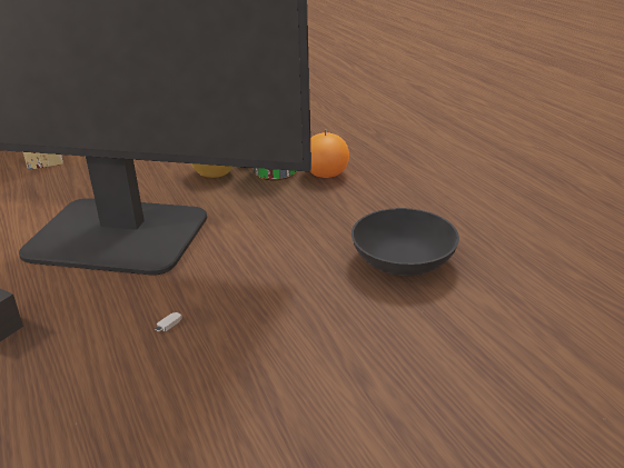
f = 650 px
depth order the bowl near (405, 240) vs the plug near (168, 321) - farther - the bowl
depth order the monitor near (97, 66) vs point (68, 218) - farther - point (68, 218)
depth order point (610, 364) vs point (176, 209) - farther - point (176, 209)
